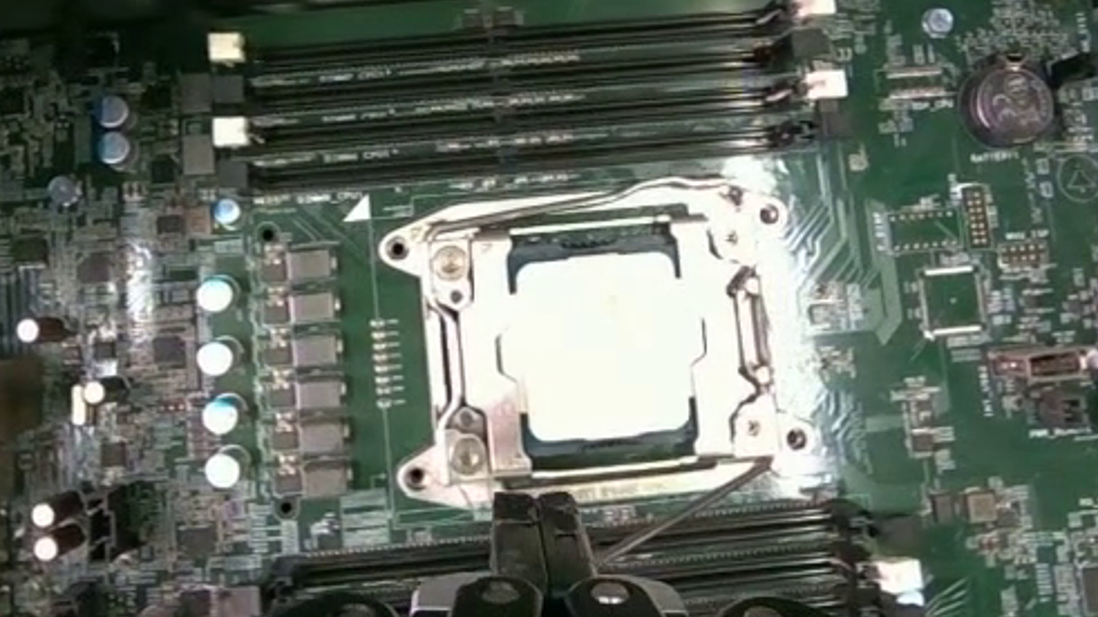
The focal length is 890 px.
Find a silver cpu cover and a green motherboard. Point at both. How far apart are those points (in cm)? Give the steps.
Silver cpu cover: pixel (595, 320), depth: about 21.2 cm
Green motherboard: pixel (247, 215), depth: about 22.0 cm
Gap in the image plane: about 8.9 cm
Depth gap = 22.0 - 21.2 = 0.8 cm
Distance = sqrt(gap in the image plane^2 + depth gap^2) = sqrt(8.9^2 + 0.8^2) = 8.9 cm
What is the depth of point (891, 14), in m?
0.23
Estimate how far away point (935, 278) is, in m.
0.23
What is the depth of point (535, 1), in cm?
22.9
